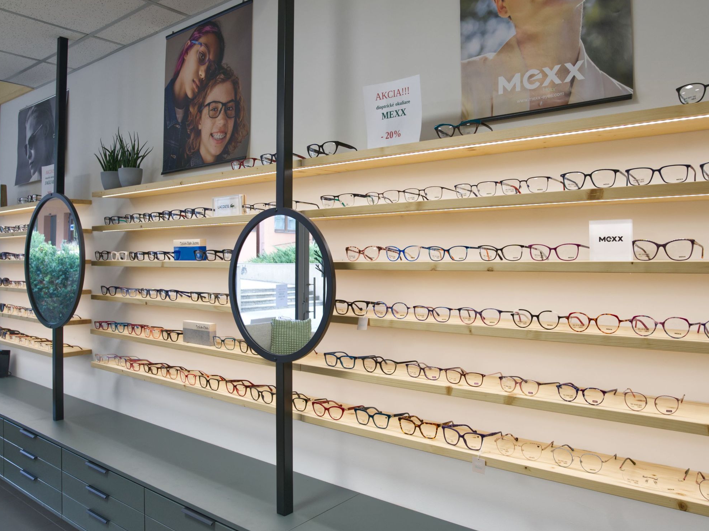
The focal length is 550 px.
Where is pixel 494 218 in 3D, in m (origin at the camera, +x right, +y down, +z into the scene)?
(0.58, -0.20, 2.27)

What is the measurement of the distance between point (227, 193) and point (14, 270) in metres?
3.42

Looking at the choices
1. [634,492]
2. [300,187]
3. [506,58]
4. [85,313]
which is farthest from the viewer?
[85,313]

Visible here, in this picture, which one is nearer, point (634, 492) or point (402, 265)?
point (634, 492)

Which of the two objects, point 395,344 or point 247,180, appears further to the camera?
point 247,180

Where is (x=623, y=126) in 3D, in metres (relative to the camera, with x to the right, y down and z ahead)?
(0.88, -0.46, 1.76)

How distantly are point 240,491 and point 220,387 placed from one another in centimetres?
63

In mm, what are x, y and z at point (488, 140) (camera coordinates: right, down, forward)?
(505, -473, 2036)

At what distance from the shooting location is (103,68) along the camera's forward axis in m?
4.48

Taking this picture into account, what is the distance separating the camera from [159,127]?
3.95 m

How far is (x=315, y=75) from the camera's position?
2985mm

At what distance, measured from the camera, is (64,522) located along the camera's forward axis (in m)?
3.96

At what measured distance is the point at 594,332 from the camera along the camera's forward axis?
192 cm

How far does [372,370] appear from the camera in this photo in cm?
252

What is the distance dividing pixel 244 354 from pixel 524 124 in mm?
1816

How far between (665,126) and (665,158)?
151 mm

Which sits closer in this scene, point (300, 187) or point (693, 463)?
point (693, 463)

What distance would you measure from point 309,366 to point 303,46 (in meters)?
1.76

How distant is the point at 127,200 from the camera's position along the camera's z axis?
4.18 meters

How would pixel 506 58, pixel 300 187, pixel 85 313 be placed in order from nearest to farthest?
pixel 506 58, pixel 300 187, pixel 85 313

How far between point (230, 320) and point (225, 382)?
14.7 inches

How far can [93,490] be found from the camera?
3.21 meters

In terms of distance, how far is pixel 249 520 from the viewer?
7.97ft
